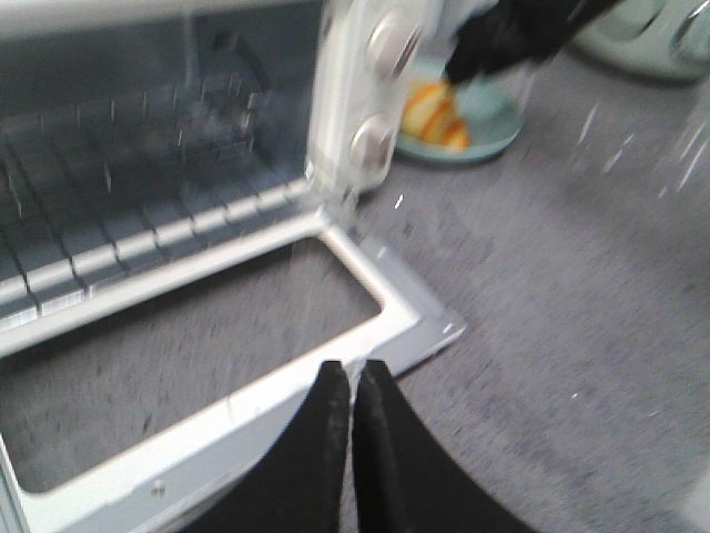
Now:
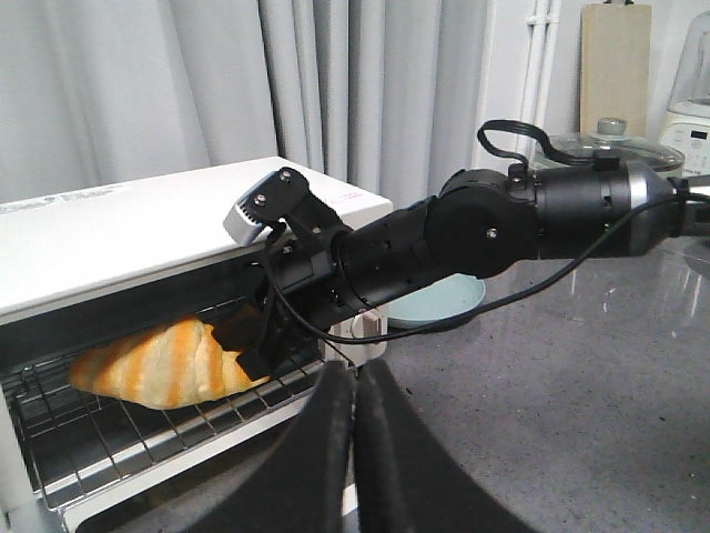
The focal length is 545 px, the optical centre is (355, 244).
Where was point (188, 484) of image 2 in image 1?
[135, 314]
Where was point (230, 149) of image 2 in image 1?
out of view
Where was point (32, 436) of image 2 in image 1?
out of view
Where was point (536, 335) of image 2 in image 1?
[552, 180]
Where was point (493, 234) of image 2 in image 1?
moved
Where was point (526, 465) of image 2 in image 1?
[533, 324]
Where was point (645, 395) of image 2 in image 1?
[667, 258]
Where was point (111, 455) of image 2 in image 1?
[32, 275]
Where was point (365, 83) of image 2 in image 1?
out of view
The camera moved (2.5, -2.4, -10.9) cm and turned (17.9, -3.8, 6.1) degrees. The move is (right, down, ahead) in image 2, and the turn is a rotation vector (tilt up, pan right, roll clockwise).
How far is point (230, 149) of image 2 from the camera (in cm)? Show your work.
Same point in image 1: out of view, so can't triangulate
Depth by eye: about 69.9 cm
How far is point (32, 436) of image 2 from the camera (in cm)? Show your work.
Same point in image 1: out of view, so can't triangulate
Depth by eye: about 42.8 cm
